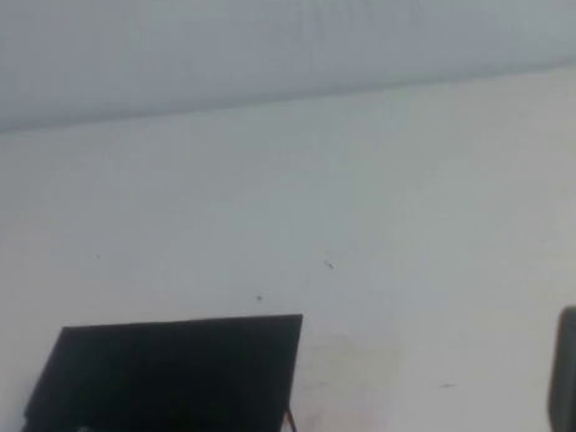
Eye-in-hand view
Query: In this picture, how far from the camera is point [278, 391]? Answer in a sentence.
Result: I'd say 0.424 m.
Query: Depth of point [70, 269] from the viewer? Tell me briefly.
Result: 0.656 m, roughly.
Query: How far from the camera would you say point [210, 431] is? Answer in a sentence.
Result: It's 0.415 m away.
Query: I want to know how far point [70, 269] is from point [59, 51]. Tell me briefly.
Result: Straight line: 0.268 m.
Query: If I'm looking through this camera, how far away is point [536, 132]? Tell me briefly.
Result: Approximately 0.667 m.
